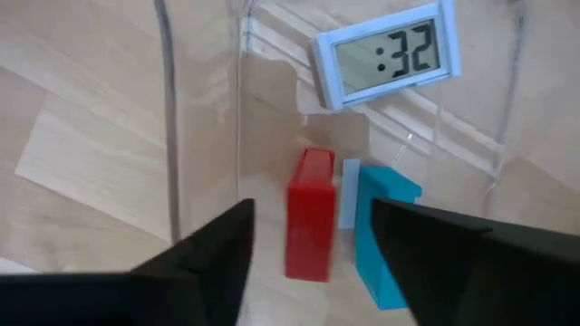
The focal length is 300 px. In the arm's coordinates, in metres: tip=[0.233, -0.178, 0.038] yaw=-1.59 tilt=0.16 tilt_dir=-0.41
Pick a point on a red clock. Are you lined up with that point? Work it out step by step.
Red clock: pixel (311, 215)
Going straight down, the gripper lands at: (317, 212)
Offset right in the image ≈ -0.004 m
Offset up in the image ≈ 0.002 m
Image right, in the arm's axes = (cos(yaw), sin(yaw)) = (cos(-1.59), sin(-1.59)) = (-0.019, -1.000)
Image up, in the arm's axes = (-sin(yaw), cos(yaw)) = (1.000, -0.019)
Move = offset right * image right + offset up * image up = -0.004 * (-0.019, -1.000) + 0.002 * (1.000, -0.019) = (0.002, 0.004) m
New position = tip + move = (0.233, -0.178) + (0.002, 0.004) = (0.235, -0.174) m
Distance to move = sqrt(0.002^2 + 0.004^2) = 0.004 m
Lined up (within 0.02 m)? 0.004 < 0.02, so yes
